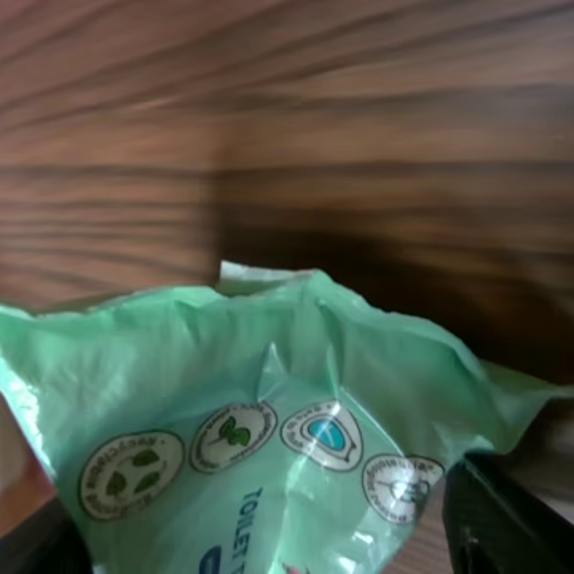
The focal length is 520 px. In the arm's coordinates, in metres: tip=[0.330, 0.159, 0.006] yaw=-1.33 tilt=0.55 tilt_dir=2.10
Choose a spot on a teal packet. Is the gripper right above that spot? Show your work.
Teal packet: pixel (249, 413)
Going straight down, the gripper lands at: (295, 475)
Error right in the image ≈ -0.001 m
Error up in the image ≈ 0.025 m
Image right, in the arm's axes = (cos(yaw), sin(yaw)) = (cos(-1.33), sin(-1.33)) = (0.238, -0.971)
Image up, in the arm's axes = (-sin(yaw), cos(yaw)) = (0.971, 0.238)
Move = error right · image right + error up · image up = -0.001 · (0.238, -0.971) + 0.025 · (0.971, 0.238) = (0.024, 0.007) m
Target = tip + move = (0.330, 0.159) + (0.024, 0.007) = (0.354, 0.166) m
Length of the move = √(0.024² + 0.007²) = 0.025 m
Lined up (within 0.02 m)? 0.025 ≥ 0.02, so no
